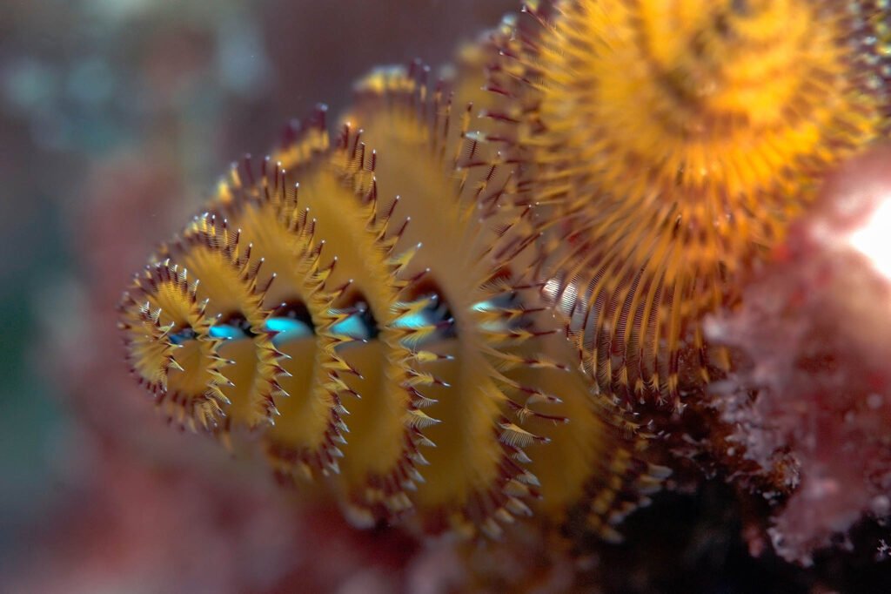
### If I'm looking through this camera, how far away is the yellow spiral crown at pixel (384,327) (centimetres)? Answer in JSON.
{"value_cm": 3.1}

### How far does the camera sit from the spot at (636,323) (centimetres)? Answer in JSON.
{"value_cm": 2.8}

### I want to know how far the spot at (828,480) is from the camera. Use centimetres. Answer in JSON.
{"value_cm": 2.6}

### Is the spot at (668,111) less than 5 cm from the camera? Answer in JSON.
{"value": true}

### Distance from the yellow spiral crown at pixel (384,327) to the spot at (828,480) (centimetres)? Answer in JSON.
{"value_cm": 1.4}

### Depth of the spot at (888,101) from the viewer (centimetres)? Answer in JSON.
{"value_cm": 2.6}

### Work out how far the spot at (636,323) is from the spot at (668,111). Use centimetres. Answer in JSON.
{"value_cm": 0.6}

